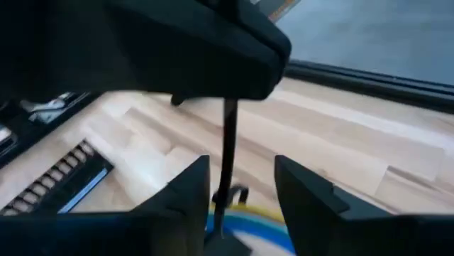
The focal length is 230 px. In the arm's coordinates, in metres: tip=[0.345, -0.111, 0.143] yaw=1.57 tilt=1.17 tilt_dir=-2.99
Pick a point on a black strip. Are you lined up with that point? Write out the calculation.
Black strip: at (420, 93)
Where the gripper would land if lowered vertically: below the image
Gap right in the image ≈ 0.184 m
Gap up in the image ≈ 0.160 m
Image right, in the arm's axes = (cos(yaw), sin(yaw)) = (cos(1.57), sin(1.57)) = (0.001, 1.000)
Image up, in the arm's axes = (-sin(yaw), cos(yaw)) = (-1.000, 0.001)
Move = gap right × image right + gap up × image up = 0.184 × (0.001, 1.000) + 0.160 × (-1.000, 0.001) = (-0.160, 0.184) m
Target = tip + move = (0.345, -0.111) + (-0.160, 0.184) = (0.185, 0.073) m
Distance to move = √((-0.160)² + 0.184²) = 0.244 m
Lined up (within 0.02 m)? 0.244 ≥ 0.02, so no
